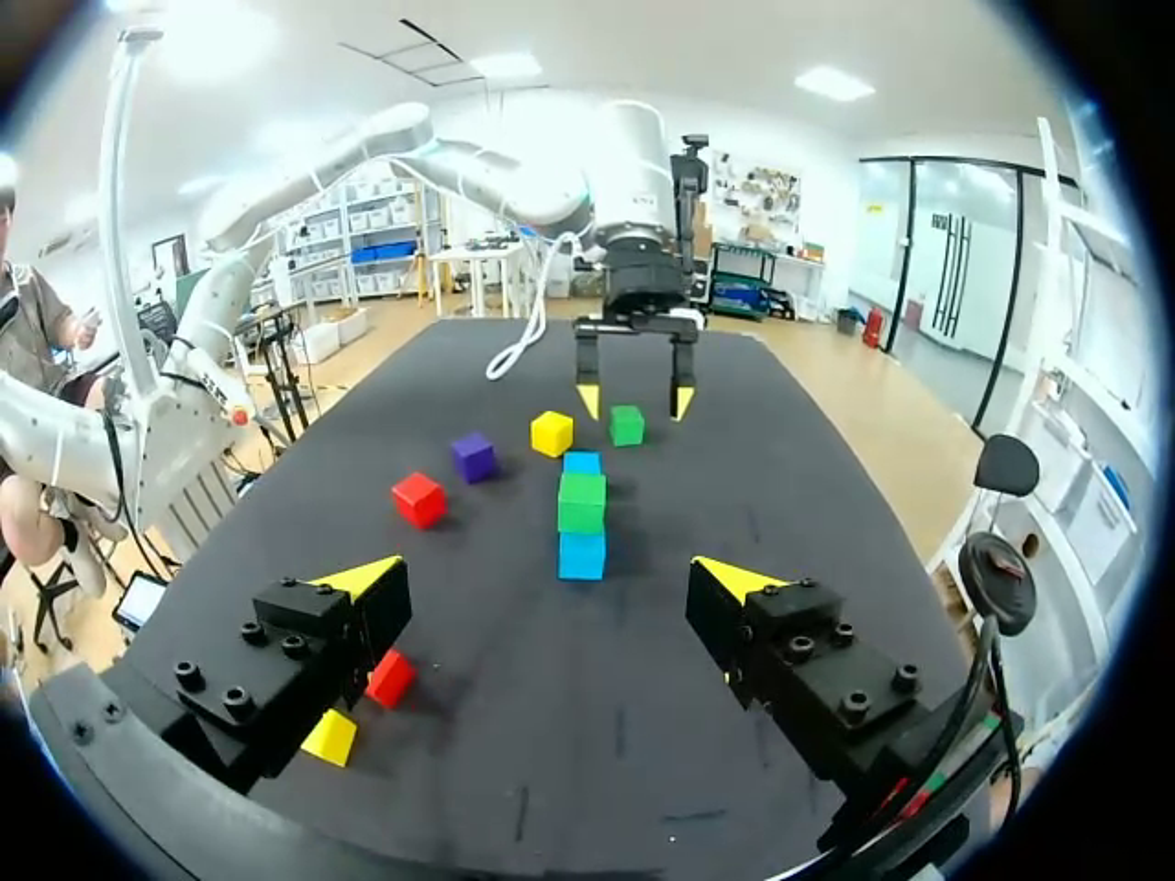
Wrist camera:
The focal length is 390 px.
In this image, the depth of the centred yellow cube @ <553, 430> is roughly 14.5 inches.
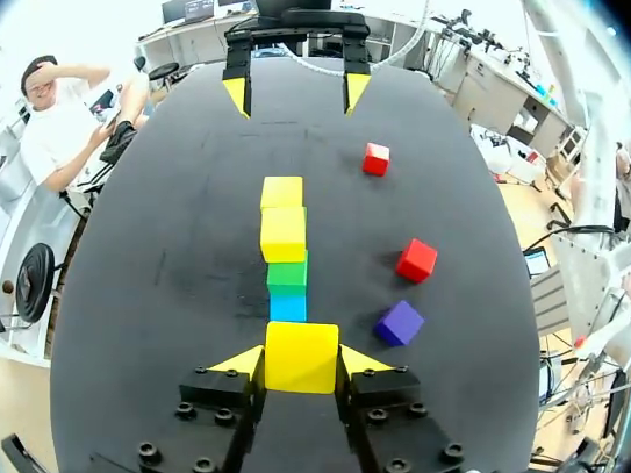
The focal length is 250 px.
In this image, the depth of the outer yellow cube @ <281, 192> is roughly 7.2 inches.
